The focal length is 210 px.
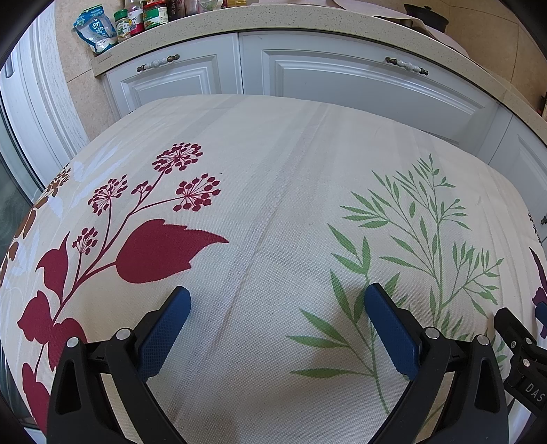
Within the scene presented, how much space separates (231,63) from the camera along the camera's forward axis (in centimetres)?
37.8

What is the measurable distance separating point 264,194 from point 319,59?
42.0cm

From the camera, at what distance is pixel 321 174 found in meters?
0.170

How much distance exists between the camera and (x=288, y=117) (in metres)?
0.240

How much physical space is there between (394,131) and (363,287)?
0.729 feet

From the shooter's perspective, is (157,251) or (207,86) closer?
(157,251)

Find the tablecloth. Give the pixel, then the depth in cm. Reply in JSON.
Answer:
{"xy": [274, 170], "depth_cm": 17.4}

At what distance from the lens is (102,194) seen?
6.59 inches

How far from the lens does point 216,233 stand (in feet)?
0.443

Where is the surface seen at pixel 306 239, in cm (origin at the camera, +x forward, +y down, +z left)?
(13.0, 1.1, -2.0)

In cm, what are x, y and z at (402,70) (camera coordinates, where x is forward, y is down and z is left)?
(34.3, -36.9, -30.6)

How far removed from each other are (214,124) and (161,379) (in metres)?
0.258

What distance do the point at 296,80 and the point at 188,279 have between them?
0.485 meters

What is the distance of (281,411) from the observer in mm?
70

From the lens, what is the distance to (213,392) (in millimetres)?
76

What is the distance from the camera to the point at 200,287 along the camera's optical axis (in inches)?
4.43

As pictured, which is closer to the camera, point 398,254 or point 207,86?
point 398,254

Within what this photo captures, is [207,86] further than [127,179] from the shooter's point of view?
Yes
